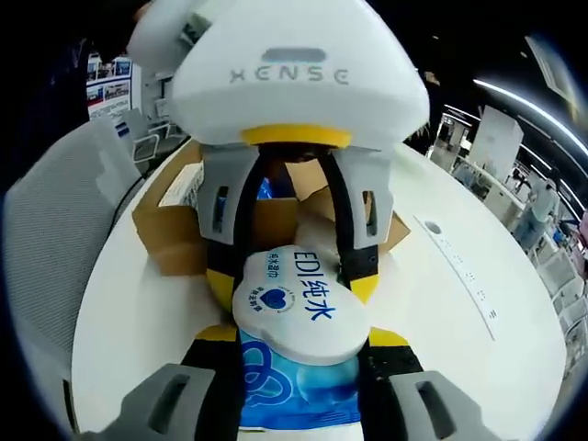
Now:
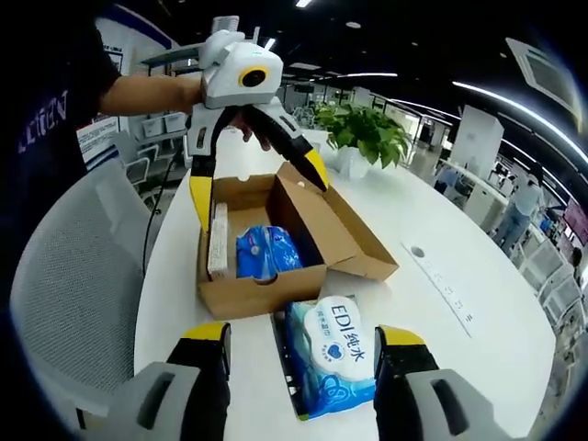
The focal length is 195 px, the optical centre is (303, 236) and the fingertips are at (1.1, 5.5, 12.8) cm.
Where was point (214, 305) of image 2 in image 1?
[152, 246]
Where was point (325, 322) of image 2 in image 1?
[276, 264]
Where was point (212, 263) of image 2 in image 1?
[165, 201]
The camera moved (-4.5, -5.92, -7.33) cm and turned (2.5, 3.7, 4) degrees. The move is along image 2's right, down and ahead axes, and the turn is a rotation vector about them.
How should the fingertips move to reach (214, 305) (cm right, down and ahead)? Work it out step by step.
In image 1: (152, 246)
Lens distortion: too large to triangulate
Depth by eye: about 21.1 cm
Right of the camera: about -10.9 cm
Down from the camera: about 8.5 cm
Offset = (right, down, depth) - fingertips = (-10.9, 8.5, 21.1) - (1.1, 5.5, 12.8) = (-12.0, 3.0, 8.3) cm
Between the fingers? no
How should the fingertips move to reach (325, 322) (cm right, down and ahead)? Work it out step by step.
In image 1: (276, 264)
Lens distortion: small
Corrected for the turn = (276, 264) rotated by (-2.5, -3.7, -4) degrees = (265, 275)
Disparity in x = 265 - 325 = -60 px
Pixels from centre = 265 - 303 = -38 px
Depth = (focal length * move right - pixels from centre * move ahead) / disparity = (195 * (-4.5) - (-38) * (-7.33)) / (-60) = (-877.5 - 278.54) / (-60) = -1156.04 / (-60) = 19.3 cm
Right of the camera: about 2.4 cm
Down from the camera: about 9.3 cm
Offset = (right, down, depth) - fingertips = (2.4, 9.3, 19.3) - (1.1, 5.5, 12.8) = (1.3, 3.8, 6.5) cm
Between the fingers? no
